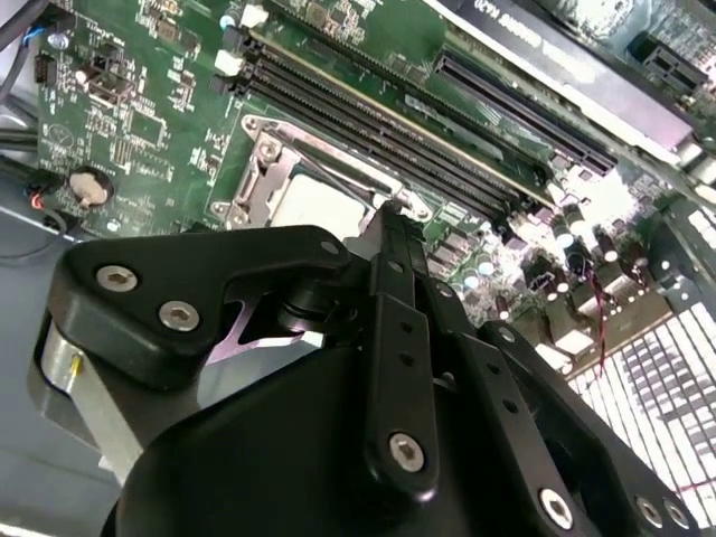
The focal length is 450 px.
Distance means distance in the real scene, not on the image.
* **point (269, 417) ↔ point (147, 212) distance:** 216 millimeters.
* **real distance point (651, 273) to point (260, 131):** 204 millimeters.
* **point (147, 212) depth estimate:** 249 millimeters.
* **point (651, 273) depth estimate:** 220 millimeters.
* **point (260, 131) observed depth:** 203 millimeters.
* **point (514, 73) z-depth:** 113 millimeters.
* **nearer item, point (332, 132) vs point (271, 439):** Point (271, 439).
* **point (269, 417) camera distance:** 67 millimeters.
